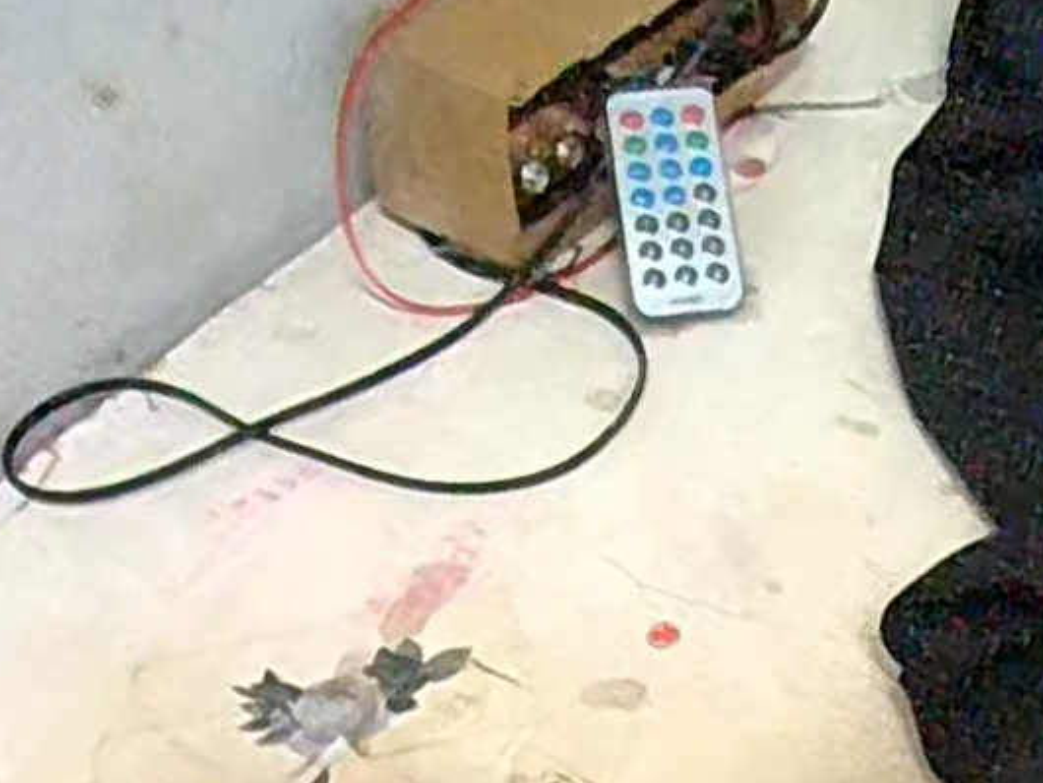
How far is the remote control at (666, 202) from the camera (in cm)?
49.6
